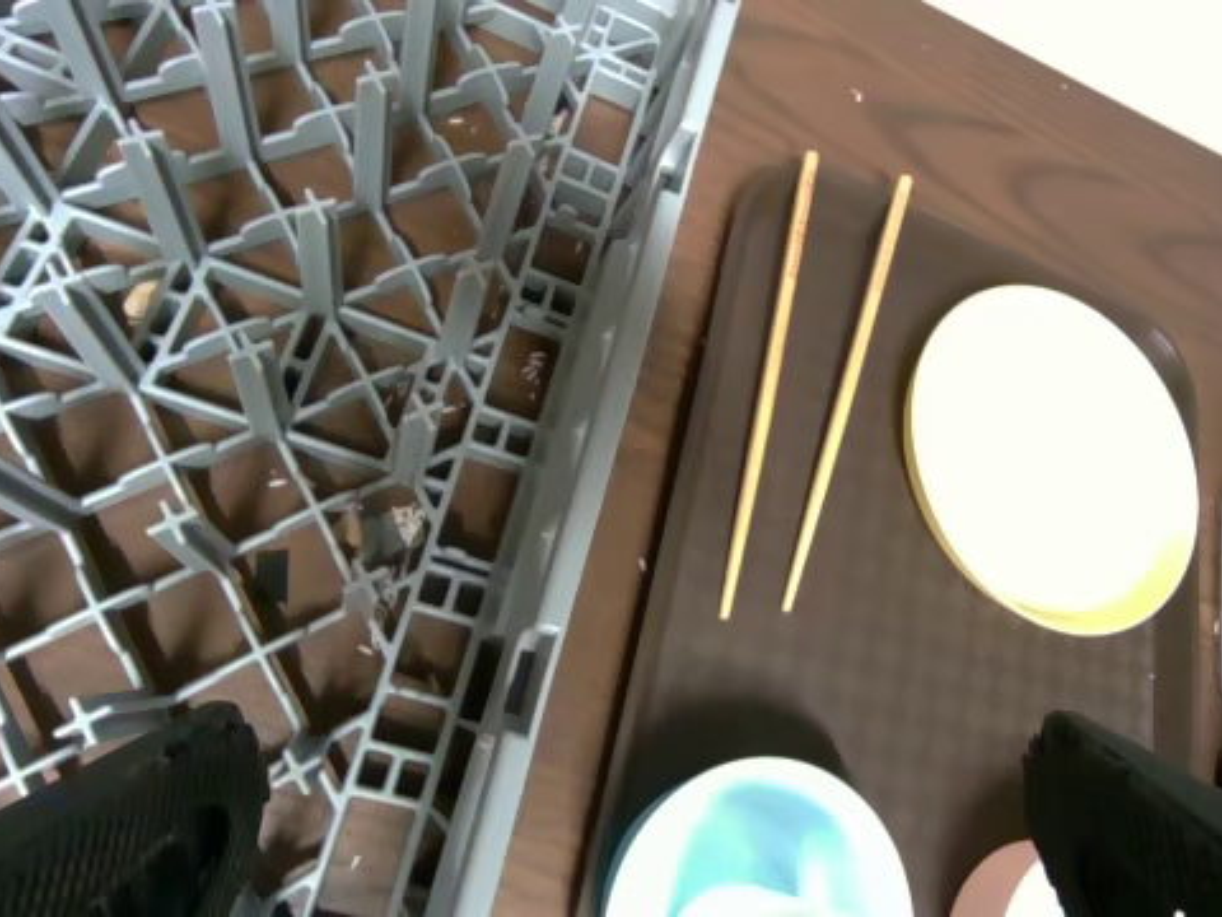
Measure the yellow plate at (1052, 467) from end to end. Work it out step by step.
True size ≈ 18.6 cm
Edge pixels: (968, 299), (1131, 625)
Size in the image = √((1131 − 968)² + (625 − 299)²) = 364 px
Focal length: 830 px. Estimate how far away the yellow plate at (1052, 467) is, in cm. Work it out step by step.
Distance = focal length × true size ÷ size in the image = 830 × 18.6 ÷ 364 = 42.4 cm
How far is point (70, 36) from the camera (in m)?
0.288
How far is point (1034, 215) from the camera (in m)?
0.496
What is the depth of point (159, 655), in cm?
28.9
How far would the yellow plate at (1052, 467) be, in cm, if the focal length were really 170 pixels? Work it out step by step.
Distance = focal length × true size ÷ size in the image = 170 × 18.6 ÷ 364 = 8.7 cm
